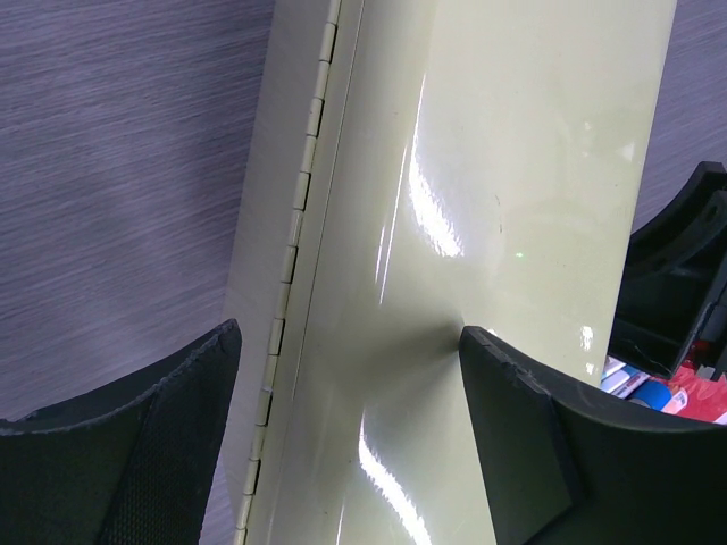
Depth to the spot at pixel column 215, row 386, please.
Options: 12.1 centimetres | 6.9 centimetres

12.1 centimetres

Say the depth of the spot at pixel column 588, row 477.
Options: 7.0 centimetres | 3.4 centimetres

7.0 centimetres

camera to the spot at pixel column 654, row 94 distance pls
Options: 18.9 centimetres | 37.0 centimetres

18.9 centimetres

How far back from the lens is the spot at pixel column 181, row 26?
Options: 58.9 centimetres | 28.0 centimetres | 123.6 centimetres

28.0 centimetres

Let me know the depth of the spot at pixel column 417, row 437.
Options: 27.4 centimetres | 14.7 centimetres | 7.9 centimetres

14.7 centimetres

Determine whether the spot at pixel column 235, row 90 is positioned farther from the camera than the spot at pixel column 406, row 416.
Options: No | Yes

Yes

